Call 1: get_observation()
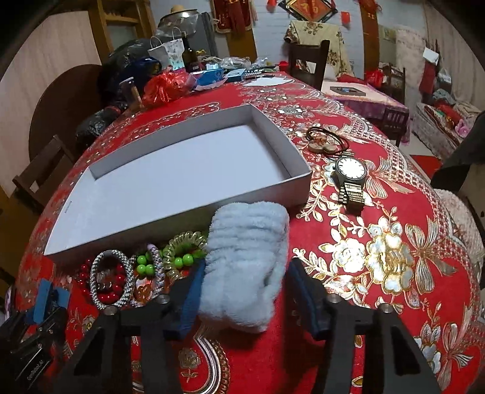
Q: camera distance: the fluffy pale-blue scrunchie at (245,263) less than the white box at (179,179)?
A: yes
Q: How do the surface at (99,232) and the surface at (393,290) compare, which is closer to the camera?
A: the surface at (393,290)
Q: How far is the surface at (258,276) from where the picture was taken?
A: 9.3 cm
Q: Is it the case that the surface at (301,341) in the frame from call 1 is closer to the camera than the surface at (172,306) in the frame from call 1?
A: no
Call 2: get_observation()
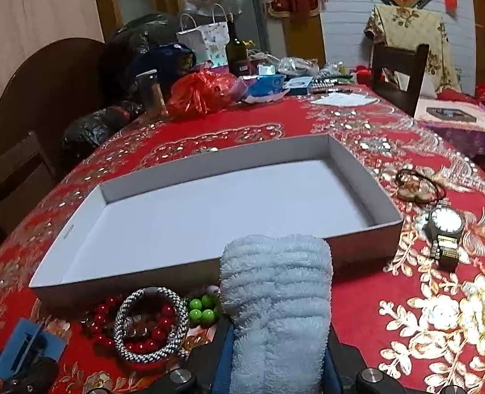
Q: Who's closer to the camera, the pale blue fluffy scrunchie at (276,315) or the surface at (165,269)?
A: the pale blue fluffy scrunchie at (276,315)
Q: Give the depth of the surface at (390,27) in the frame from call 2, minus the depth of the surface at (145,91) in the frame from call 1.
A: 149.3 cm
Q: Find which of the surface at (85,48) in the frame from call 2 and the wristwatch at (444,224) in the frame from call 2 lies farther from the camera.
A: the surface at (85,48) in the frame from call 2
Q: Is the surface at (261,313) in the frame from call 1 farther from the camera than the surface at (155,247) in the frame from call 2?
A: no
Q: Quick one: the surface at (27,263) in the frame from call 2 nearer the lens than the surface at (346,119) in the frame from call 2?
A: yes
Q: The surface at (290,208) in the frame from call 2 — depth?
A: 27.6 cm
